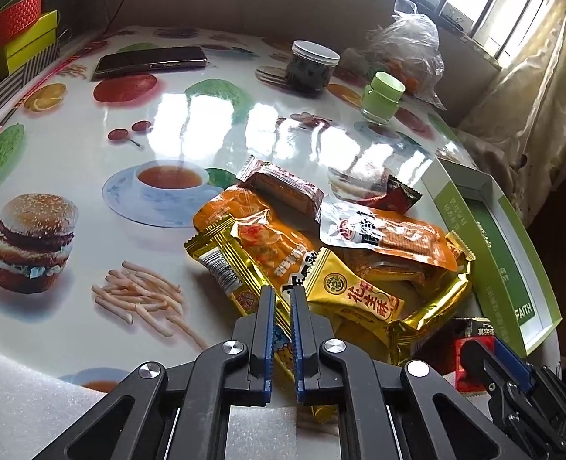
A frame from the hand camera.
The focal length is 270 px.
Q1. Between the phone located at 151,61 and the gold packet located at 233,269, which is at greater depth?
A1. The phone

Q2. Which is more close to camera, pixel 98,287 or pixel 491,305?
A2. Pixel 98,287

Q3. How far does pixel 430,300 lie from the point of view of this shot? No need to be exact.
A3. About 183 mm

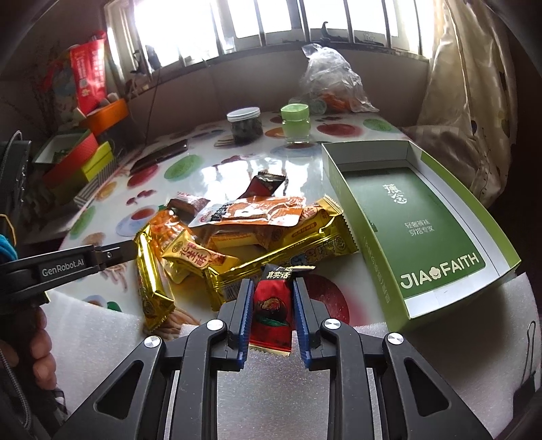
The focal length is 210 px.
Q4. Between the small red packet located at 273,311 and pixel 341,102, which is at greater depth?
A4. Pixel 341,102

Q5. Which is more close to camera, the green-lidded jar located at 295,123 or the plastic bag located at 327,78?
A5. The green-lidded jar

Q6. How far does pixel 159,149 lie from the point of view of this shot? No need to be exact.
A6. About 513 mm

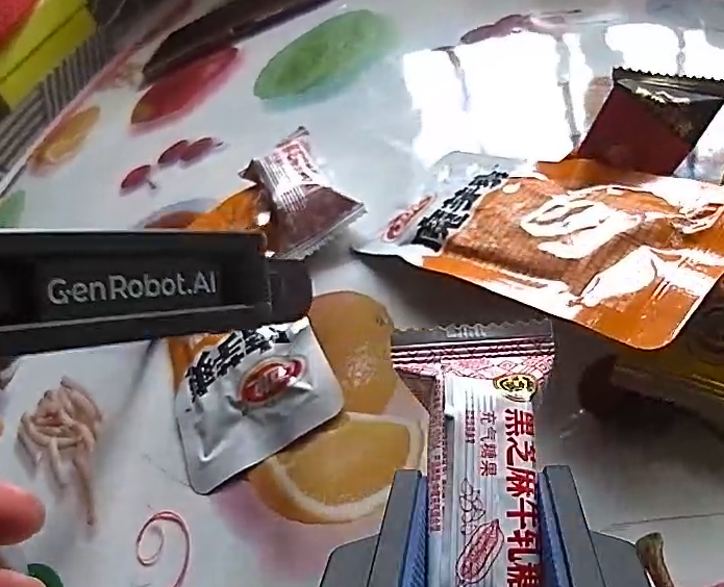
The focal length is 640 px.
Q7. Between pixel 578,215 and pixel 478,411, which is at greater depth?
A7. Pixel 578,215

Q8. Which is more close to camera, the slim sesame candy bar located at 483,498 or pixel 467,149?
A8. The slim sesame candy bar located at 483,498

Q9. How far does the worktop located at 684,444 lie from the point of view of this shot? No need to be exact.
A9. About 123 mm

